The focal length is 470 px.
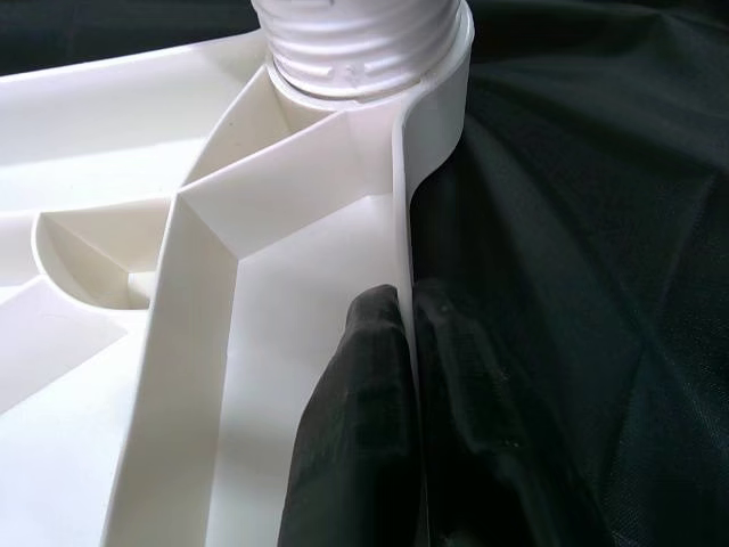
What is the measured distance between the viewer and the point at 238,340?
0.137 meters

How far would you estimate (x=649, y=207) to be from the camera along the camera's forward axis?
122 mm

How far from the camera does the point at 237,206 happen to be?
138mm

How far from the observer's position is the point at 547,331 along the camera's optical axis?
0.111 metres

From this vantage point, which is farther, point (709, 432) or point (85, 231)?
point (85, 231)

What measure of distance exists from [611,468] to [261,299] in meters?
0.102

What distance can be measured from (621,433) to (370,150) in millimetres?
96

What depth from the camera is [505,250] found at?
12.5 centimetres

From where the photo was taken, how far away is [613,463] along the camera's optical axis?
9.6 centimetres

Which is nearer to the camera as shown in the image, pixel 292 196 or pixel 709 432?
pixel 709 432

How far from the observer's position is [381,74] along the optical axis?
119mm

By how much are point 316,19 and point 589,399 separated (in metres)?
0.104

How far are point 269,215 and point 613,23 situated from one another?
13.5cm

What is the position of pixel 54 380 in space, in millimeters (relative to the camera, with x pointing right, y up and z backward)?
(-103, -35, -147)

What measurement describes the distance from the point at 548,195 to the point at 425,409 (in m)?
0.088

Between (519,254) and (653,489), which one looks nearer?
(653,489)

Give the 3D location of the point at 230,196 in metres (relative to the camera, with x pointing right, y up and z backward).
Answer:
(-0.041, 0.023, -0.134)

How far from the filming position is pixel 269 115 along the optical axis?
0.500 feet

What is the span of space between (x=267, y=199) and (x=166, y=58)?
6.1 centimetres

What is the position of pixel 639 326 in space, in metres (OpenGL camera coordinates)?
(0.063, -0.013, -0.107)

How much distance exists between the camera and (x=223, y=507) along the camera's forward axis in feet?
0.364
